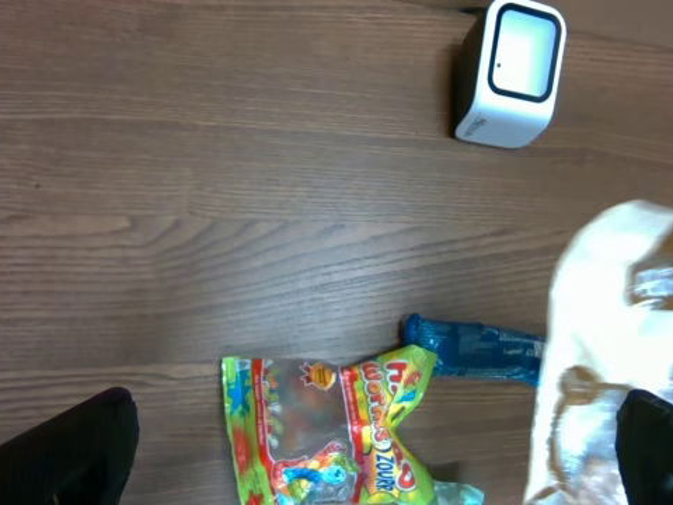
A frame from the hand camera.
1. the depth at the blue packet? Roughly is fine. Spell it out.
seventeen inches
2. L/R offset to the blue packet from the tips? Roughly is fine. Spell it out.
four inches to the right
